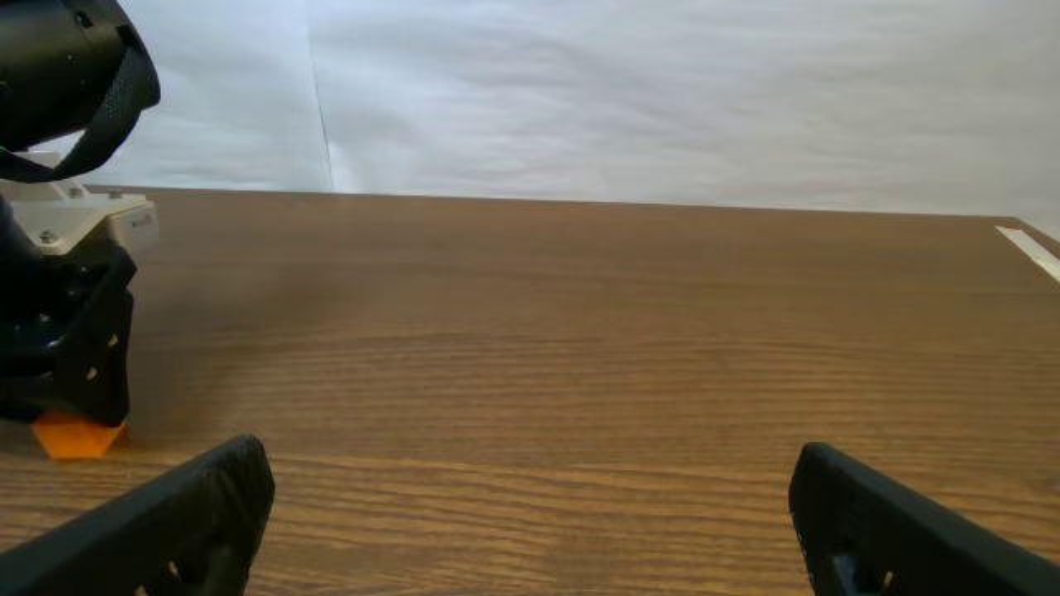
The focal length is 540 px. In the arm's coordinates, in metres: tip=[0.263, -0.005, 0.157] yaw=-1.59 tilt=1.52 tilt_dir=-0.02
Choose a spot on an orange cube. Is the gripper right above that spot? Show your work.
Orange cube: at (78, 437)
Spot straight below the gripper: below the picture
Error right in the picture ≈ -0.248 m
Error up in the picture ≈ 0.141 m
Picture right, in the arm's axes = (cos(yaw), sin(yaw)) = (cos(-1.59), sin(-1.59)) = (-0.019, -1.000)
Picture up, in the arm's axes = (-sin(yaw), cos(yaw)) = (1.000, -0.019)
Move = error right · picture right + error up · picture up = -0.248 · (-0.019, -1.000) + 0.141 · (1.000, -0.019) = (0.146, 0.245) m
Goal = tip + move = (0.263, -0.005) + (0.146, 0.245) = (0.409, 0.240) m
Distance to move = √(0.146² + 0.245²) = 0.285 m
Lined up (within 0.02 m)? 0.285 ≥ 0.02, so no
